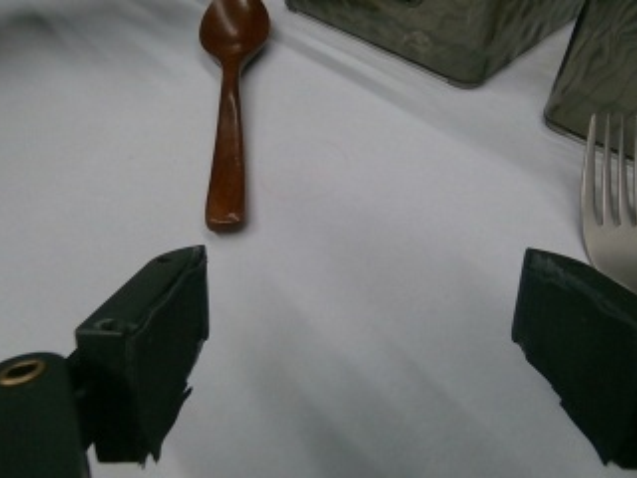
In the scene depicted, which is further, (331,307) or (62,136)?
(62,136)

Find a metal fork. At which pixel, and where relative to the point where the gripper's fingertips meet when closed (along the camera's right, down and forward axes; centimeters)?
(618, 210), offset (10.2, -1.7, 4.6)

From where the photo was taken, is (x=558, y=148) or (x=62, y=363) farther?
(x=558, y=148)

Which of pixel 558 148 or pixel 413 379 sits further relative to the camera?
pixel 558 148

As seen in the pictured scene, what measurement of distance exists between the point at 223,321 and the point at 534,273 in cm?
9.6

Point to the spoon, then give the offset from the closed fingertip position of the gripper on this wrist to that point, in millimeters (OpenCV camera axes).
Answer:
(229, 128), offset (-49, -57, 83)

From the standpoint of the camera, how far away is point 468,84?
0.211m

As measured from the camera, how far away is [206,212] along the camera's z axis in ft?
0.552

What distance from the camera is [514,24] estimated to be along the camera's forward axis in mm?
202

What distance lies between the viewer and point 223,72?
223 millimetres

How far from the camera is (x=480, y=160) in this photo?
0.597 feet

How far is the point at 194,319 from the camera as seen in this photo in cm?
8.4

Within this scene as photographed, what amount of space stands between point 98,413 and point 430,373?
93 mm

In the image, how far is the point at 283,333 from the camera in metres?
0.140

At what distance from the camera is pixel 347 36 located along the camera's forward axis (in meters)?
0.254

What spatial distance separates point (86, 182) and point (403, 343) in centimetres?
15.5

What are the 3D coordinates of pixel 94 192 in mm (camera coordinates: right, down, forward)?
(-99, -21, 190)

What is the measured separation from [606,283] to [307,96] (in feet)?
0.573

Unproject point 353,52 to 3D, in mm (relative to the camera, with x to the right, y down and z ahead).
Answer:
(20, -105, 243)
